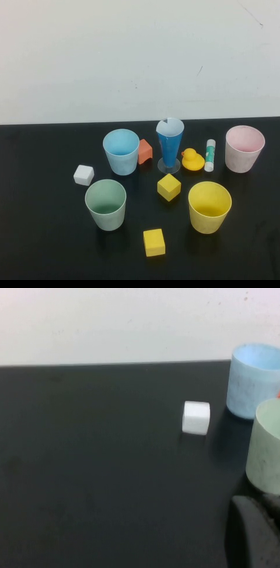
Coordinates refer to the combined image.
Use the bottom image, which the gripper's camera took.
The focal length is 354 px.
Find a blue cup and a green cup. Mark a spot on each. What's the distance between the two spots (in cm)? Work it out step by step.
Blue cup: at (258, 378), depth ≈ 46.2 cm
Green cup: at (279, 446), depth ≈ 36.6 cm
Difference across the image ≈ 8.6 cm
Depth difference = 46.2 - 36.6 = 9.6 cm
Distance = √(difference across the image² + depth difference²) = √(8.6² + 9.6²) = 12.9 cm
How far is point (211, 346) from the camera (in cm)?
64.9
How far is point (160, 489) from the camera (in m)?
0.40
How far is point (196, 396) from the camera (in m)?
0.56
